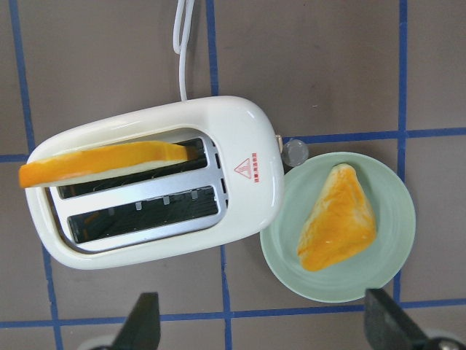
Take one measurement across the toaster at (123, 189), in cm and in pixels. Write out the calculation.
Actual size ≈ 22.0 cm
Opposite edges: (29, 210), (279, 156)
Size in pixels = sqrt((279 - 29)^2 + (210 - 156)^2) = 256 px
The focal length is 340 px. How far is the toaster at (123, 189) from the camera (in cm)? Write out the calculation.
Depth = focal length * actual size / size in pixels = 340 * 22.0 / 256 = 29.2 cm
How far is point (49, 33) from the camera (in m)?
0.421
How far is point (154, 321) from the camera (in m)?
0.137
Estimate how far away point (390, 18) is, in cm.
41.6
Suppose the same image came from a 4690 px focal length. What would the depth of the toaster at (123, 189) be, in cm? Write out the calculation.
Depth = focal length * actual size / size in pixels = 4690 * 22.0 / 256 = 403.0 cm
